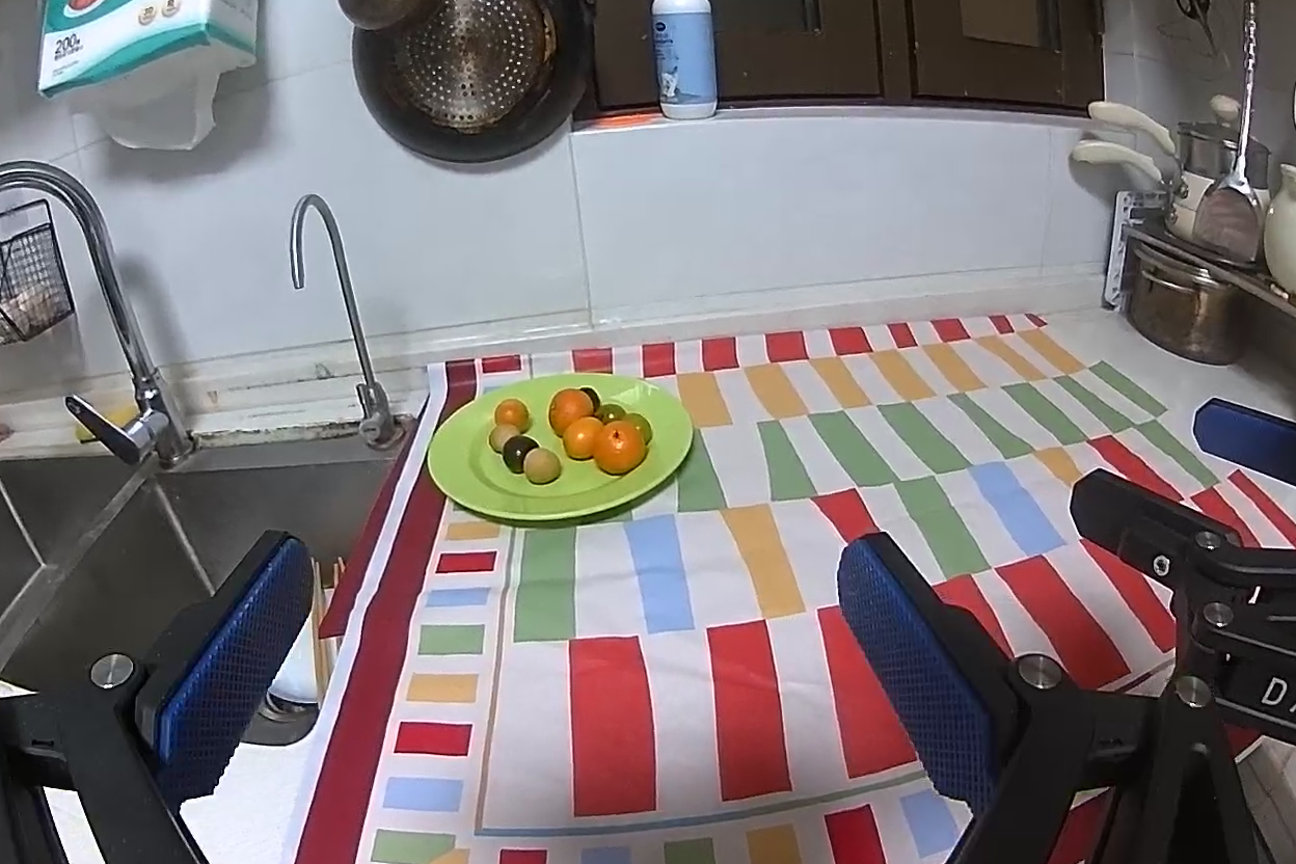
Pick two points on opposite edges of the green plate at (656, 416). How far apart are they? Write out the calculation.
True span ≈ 21.8 cm
Edges: (427, 464), (693, 433)
Span in pixels = sqrt((693 - 427)^2 + (464 - 433)^2) = 268 px
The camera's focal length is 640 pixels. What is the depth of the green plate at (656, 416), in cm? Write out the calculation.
Distance = focal length * true span / span in pixels = 640 * 21.8 / 268 = 52.1 cm
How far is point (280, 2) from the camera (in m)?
0.523
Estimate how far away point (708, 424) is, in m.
0.550
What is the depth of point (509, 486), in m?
0.492
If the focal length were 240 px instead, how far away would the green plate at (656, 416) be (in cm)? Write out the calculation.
Distance = focal length * true span / span in pixels = 240 * 21.8 / 268 = 19.5 cm
